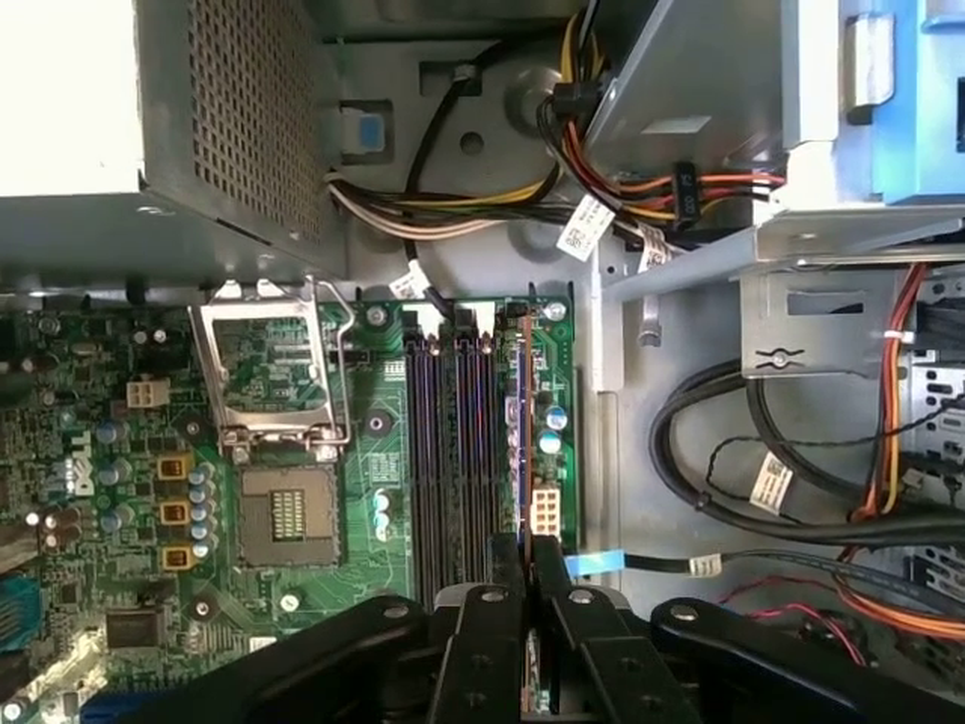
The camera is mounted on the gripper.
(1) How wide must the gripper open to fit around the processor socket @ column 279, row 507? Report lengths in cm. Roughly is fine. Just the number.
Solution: 4
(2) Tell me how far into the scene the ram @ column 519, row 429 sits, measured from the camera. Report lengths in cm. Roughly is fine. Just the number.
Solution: 23
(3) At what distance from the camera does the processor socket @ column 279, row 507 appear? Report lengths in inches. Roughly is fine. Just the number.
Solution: 10
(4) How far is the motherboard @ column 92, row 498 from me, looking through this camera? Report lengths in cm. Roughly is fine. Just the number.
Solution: 24
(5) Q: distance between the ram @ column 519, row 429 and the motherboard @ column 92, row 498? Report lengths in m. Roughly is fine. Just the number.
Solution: 0.18
